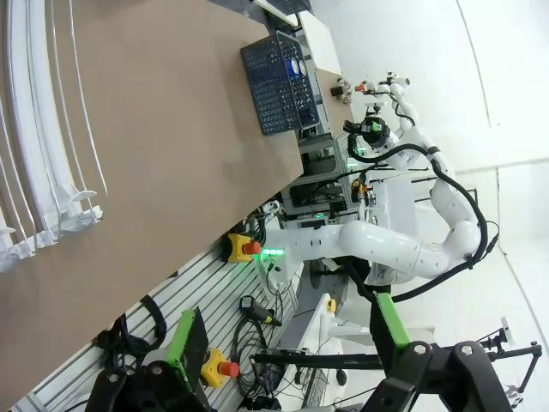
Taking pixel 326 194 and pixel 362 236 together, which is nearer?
pixel 362 236

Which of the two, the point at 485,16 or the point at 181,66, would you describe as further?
the point at 485,16

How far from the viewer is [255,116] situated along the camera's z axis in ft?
2.873

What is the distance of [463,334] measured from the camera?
9.123 feet

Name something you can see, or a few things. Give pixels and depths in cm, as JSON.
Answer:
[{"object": "dispenser", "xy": [43, 129], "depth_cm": 30.8}]

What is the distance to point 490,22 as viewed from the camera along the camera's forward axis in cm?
284.7

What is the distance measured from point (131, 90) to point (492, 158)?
4.566m

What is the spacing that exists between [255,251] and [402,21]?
4.143m

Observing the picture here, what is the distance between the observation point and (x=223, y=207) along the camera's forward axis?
686 mm

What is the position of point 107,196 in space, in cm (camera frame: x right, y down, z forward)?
(-24.5, -3.6, 39.2)

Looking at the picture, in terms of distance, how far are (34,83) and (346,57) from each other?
437.9 centimetres

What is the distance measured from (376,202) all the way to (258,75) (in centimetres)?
252.9

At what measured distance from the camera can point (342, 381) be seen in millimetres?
1369

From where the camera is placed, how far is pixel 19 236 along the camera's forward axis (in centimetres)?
27.6

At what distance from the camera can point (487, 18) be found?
2.835m

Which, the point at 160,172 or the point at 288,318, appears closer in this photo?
the point at 160,172

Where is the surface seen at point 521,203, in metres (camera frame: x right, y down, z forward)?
(3.581, -0.272, 3.627)

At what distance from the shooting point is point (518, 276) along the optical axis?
3.168 meters
